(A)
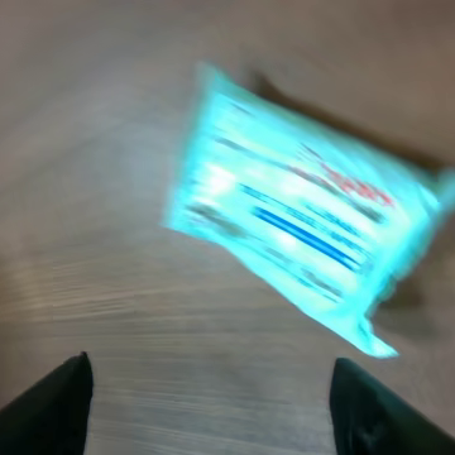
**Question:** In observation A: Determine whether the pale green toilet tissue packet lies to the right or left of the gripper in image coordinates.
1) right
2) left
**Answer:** 1

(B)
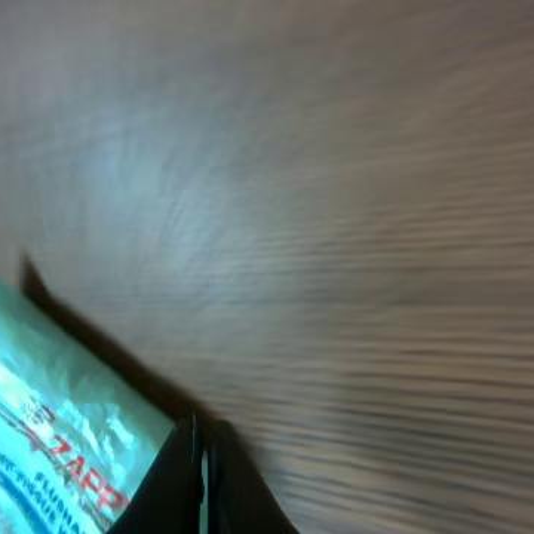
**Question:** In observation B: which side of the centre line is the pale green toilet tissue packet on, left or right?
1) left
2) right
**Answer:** 1

